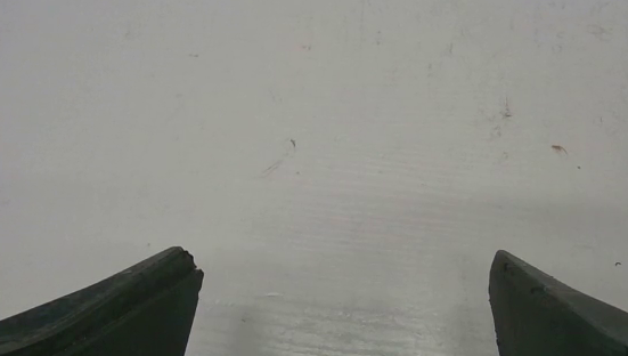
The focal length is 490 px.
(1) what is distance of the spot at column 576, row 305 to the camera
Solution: 9.5 cm.
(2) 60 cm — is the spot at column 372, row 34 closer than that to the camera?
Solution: Yep.
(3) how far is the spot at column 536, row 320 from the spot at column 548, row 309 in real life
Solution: 0.8 cm.
